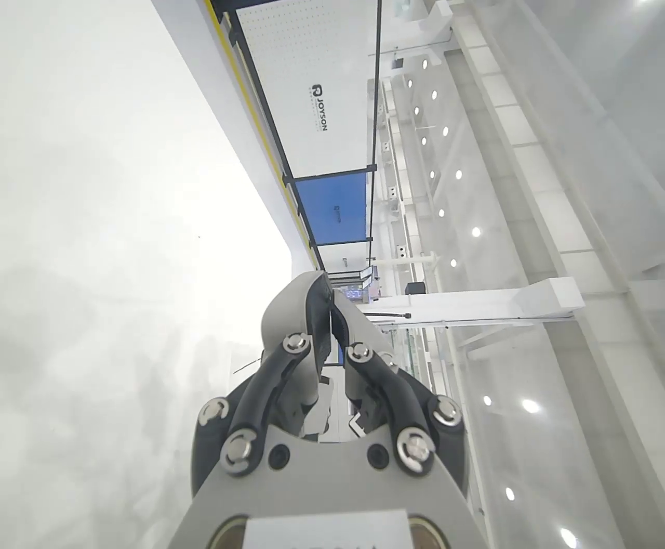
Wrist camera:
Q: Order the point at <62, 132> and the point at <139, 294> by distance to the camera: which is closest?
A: The point at <62, 132>
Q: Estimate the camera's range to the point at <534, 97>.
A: 3.2 m
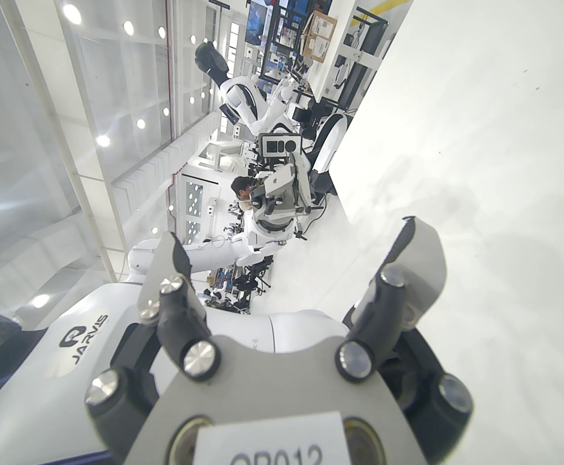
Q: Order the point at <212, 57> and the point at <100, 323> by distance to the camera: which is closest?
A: The point at <100, 323>
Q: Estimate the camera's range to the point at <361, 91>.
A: 1.9 m
